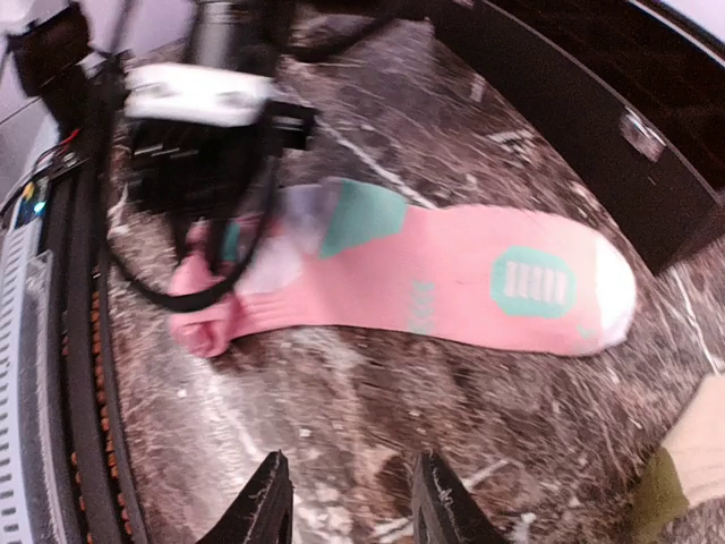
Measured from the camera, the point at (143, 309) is 8.6 in away.
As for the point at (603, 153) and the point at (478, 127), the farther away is the point at (478, 127).
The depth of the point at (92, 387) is 7.6 in.
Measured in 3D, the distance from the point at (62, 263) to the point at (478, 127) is 13.7 in.
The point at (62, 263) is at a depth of 9.7 in.
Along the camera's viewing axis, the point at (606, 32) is 11.6 in out.
